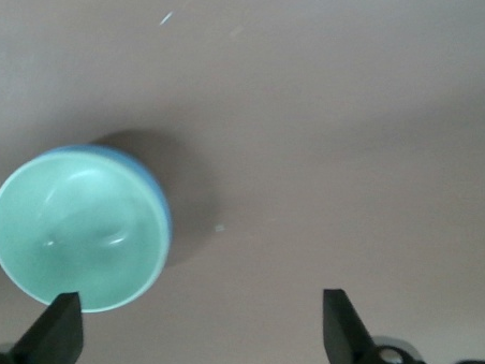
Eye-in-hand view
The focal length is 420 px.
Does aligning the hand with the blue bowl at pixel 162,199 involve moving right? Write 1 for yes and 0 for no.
0
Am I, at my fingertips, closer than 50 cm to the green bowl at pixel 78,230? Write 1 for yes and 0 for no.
1
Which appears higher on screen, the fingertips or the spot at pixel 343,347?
the fingertips
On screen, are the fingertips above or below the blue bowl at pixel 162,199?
below
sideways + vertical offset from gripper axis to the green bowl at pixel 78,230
11.1 cm left, then 2.7 cm down
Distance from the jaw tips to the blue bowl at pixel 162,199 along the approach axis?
14.3 cm
